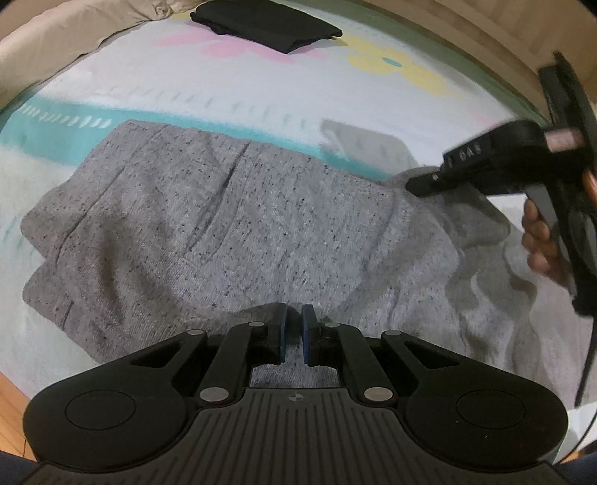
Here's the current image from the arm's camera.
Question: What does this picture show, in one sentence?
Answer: A rumpled grey fabric item is being handled with black grippers on a light, flower-patterned cloth.

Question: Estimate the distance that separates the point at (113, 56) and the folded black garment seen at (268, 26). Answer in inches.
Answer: About 11.2in.

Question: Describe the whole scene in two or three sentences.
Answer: A grey speckled piece of fabric lies in a rumpled heap on a white cloth with a teal band and pastel flowers. A black gripper is in the foreground, and a hand on the right is next to another black device touching the grey fabric. A small piece of black cloth lies further back.

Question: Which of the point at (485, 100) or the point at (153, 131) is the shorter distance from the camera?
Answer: The point at (153, 131).

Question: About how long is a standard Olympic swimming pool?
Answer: A standard Olympic swimming pool is 50 metres long.

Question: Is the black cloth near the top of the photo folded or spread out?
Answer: Folded

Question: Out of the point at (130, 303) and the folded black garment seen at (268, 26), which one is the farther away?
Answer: The folded black garment seen at (268, 26).

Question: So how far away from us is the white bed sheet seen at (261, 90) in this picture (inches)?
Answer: About 12.1in.

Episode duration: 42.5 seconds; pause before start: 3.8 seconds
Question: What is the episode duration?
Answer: 42.5 seconds

